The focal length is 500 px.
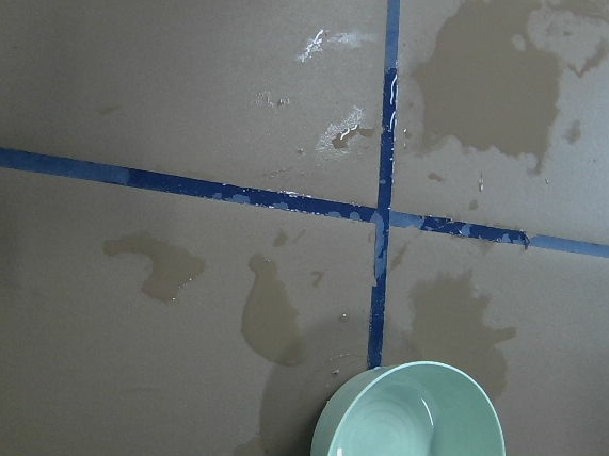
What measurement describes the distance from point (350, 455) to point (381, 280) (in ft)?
0.354

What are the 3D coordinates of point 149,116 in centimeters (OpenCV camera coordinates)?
(-8.6, -6.2, 27.4)

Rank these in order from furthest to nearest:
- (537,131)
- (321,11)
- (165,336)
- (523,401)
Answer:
(537,131), (523,401), (321,11), (165,336)

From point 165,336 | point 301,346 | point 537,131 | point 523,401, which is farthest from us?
point 537,131

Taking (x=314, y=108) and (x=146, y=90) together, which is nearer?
(x=146, y=90)

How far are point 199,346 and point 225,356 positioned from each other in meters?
0.016

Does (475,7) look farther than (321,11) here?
Yes

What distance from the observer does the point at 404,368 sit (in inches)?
11.19

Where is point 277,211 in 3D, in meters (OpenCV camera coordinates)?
(-0.016, -0.010, 0.299)

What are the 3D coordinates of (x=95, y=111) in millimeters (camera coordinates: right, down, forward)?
(-111, -62, 264)

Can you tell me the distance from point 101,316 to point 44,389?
0.140 feet

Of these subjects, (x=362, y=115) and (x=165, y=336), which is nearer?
(x=165, y=336)

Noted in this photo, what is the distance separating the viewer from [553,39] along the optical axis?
0.403 m

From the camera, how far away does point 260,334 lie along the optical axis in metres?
0.289

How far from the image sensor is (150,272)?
268mm

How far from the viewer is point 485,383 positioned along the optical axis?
0.347 meters

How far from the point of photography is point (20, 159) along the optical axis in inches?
9.79

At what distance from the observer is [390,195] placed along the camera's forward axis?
1.082 feet

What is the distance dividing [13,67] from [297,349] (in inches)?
8.49

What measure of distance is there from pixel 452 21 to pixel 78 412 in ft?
1.148

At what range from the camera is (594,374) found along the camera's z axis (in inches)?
15.26

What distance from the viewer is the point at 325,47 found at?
0.320 meters

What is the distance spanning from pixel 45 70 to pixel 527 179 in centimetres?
33.1
